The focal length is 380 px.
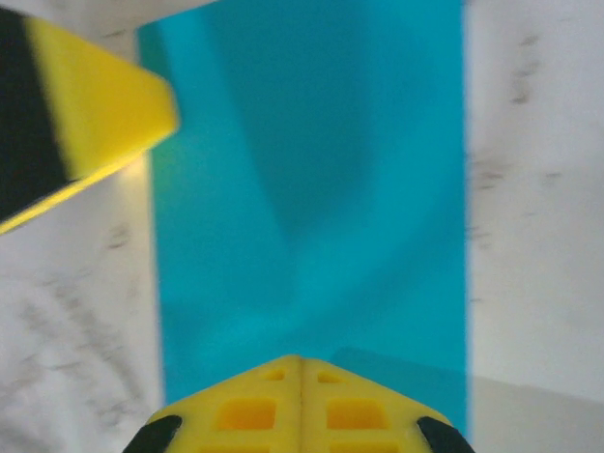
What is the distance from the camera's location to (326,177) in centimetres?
9.5

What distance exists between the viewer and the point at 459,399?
0.084m

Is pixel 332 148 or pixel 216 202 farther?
pixel 216 202

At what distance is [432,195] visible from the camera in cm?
8.2

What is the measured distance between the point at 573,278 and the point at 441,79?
0.047 meters

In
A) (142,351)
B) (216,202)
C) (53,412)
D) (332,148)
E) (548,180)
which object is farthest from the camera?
(53,412)

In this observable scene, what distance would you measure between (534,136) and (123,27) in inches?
5.04

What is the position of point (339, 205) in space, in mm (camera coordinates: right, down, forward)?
(9, -5, 94)

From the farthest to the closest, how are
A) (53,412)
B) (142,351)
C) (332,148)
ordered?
1. (53,412)
2. (142,351)
3. (332,148)

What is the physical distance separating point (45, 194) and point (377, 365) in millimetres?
87

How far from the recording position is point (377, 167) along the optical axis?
8.8cm

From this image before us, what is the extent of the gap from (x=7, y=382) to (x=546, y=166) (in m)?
0.262

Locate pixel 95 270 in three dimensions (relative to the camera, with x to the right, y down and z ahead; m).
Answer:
(-0.082, 0.018, 0.150)

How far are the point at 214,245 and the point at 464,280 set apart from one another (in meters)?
0.071

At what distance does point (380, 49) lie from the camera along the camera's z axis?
8.5 cm

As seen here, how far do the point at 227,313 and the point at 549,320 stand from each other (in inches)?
3.28

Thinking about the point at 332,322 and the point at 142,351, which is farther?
the point at 142,351

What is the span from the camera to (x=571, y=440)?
74 mm

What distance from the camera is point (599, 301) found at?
0.070 meters

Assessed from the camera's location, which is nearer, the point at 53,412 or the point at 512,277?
the point at 512,277

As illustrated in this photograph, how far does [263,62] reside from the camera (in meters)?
0.101

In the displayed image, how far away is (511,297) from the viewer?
77 mm

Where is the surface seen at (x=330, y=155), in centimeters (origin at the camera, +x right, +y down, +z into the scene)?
(0.7, -1.7, 9.4)
